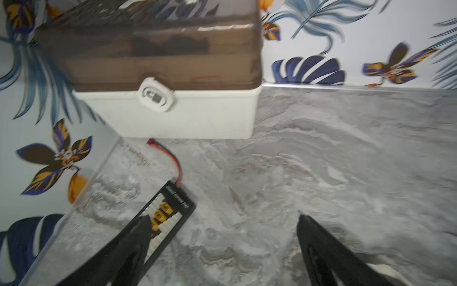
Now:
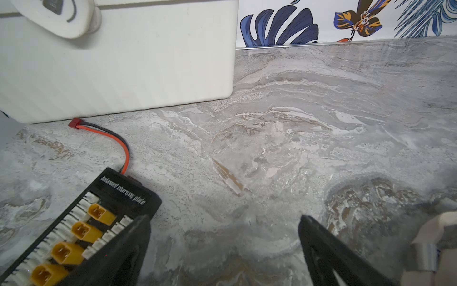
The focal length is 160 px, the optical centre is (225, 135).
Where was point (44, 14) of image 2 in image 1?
[150, 103]
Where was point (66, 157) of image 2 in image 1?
[145, 165]
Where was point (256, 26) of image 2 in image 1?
[286, 68]
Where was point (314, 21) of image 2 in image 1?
[342, 68]
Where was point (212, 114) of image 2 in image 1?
[234, 151]
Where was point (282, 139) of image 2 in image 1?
[279, 182]
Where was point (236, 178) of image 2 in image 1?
[241, 203]
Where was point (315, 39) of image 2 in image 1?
[343, 81]
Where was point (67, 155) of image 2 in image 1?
[146, 163]
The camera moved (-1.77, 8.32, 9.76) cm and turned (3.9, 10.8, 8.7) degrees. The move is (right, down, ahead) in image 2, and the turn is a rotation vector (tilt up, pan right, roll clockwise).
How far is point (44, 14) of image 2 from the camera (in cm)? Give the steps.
Match in image 1: (150, 103)
Lens distortion: small, but non-square pixels can throw off triangulation
Depth by eye ~ 13.8 cm
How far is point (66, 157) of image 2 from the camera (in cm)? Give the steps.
Match in image 1: (145, 165)
Lens distortion: small
With the camera's turn undone = (145, 165) rotated by (-3.9, -10.8, -8.7) degrees = (108, 197)
Disparity in x = 108 - 66 = 42 px
Pixels from centre = 108 - 225 = -117 px
Depth = (focal length * move right - pixels from centre * move ahead) / disparity = (160 * (-1.77) - (-117) * 9.76) / 42 = (-283.2 - (-1141.92)) / 42 = 858.72 / 42 = 20.4 cm
